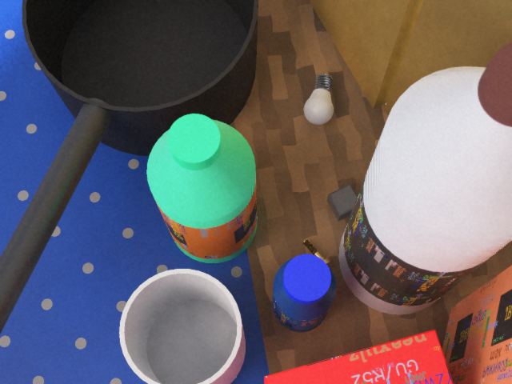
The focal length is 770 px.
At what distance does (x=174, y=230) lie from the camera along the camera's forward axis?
0.524 metres

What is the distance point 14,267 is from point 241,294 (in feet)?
0.591

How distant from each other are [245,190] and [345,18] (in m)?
0.190

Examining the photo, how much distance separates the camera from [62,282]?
590mm

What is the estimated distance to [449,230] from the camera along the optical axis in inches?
14.04

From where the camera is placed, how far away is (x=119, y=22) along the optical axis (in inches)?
25.65

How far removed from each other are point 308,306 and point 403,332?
11.3 centimetres

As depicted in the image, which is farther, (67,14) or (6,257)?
(67,14)

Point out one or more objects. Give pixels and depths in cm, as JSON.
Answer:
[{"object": "block", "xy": [342, 202], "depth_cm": 58.5}, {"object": "bottle", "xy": [205, 187], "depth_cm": 46.0}]

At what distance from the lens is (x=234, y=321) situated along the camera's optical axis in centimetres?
57.5

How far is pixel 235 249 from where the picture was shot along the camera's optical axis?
56.9 cm

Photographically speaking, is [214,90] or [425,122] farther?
[214,90]

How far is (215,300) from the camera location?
1.844ft

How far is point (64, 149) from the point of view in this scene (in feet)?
1.684

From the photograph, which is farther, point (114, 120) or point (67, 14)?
point (67, 14)

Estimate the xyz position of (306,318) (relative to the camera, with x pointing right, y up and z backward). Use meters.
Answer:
(0.033, -0.084, -0.510)

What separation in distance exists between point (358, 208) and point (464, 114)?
6.12 inches

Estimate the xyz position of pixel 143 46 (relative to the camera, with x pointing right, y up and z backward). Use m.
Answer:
(-0.094, 0.122, -0.645)
